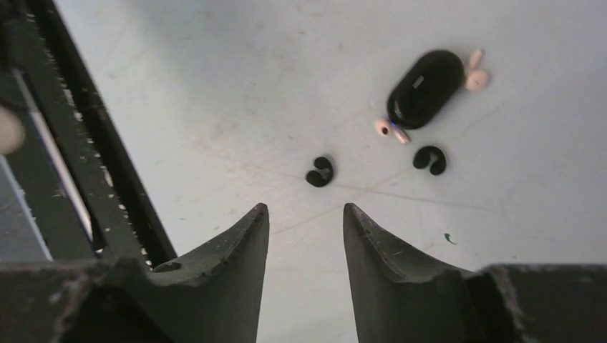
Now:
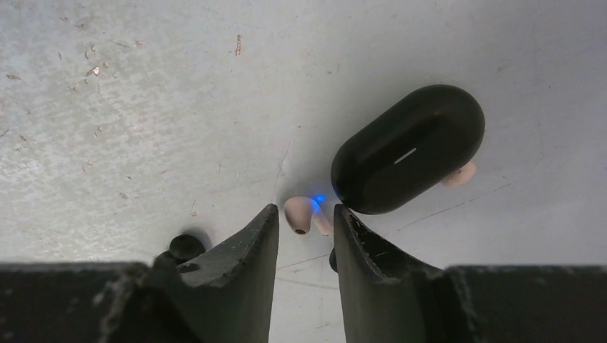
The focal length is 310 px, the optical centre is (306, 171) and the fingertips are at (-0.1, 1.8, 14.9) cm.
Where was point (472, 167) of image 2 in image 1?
[485, 74]
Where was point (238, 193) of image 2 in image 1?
[349, 125]
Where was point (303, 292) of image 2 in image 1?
[403, 206]
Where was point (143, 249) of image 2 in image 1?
[298, 174]
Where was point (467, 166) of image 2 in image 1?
[478, 76]
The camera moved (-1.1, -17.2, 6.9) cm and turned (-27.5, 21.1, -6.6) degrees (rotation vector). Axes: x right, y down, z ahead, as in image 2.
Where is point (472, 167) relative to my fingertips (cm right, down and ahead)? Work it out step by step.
Match in image 1: (485, 74)
Lens distortion: small
Without the rotation = (485, 74) rotated by (27.5, -21.1, 6.6) degrees = (401, -81)
Shift in y = -81 − 167 = -248 px
Pixels from centre = -81 − 171 = -252 px
Depth = (focal length × move down − pixels from centre × move ahead) ÷ shift = (310 × (-17.2) − (-252) × 6.9) ÷ (-248) = (-5332 − (-1738.8)) ÷ (-248) = -3593.2 ÷ (-248) = 14.5 cm
Right of the camera = (x − centre x) × depth ÷ focal length = (472 − 306) × 14.5 ÷ 310 = 7.8 cm
Down from the camera = (y − centre y) × depth ÷ focal length = (167 − 171) × 14.5 ÷ 310 = -0.2 cm
Offset = (right, down, depth) − fingertips = (7.8, -0.2, 14.5) − (-0.1, 1.8, 14.9) = (7.9, -2.0, -0.4) cm
Is that point where the fingertips would close? no
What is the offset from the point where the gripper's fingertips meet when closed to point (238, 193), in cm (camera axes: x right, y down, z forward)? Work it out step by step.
Match in image 1: (349, 125)
Lens distortion: small
Without the rotation = (349, 125) rotated by (27.5, -21.1, 6.6) degrees = (244, -58)
Shift in y = -58 − 193 = -251 px
Pixels from centre = -58 − 171 = -229 px
Depth = (focal length × move down − pixels from centre × move ahead) ÷ shift = (310 × (-17.2) − (-229) × 6.9) ÷ (-251) = (-5332 − (-1580.1)) ÷ (-251) = -3751.9 ÷ (-251) = 14.9 cm
Right of the camera = (x − centre x) × depth ÷ focal length = (238 − 306) × 14.9 ÷ 310 = -3.3 cm
Down from the camera = (y − centre y) × depth ÷ focal length = (193 − 171) × 14.9 ÷ 310 = 1.1 cm
Offset = (right, down, depth) − fingertips = (-3.3, 1.1, 14.9) − (-0.1, 1.8, 14.9) = (-3.2, -0.7, 0.0) cm
Is that point where the fingertips would close? maybe
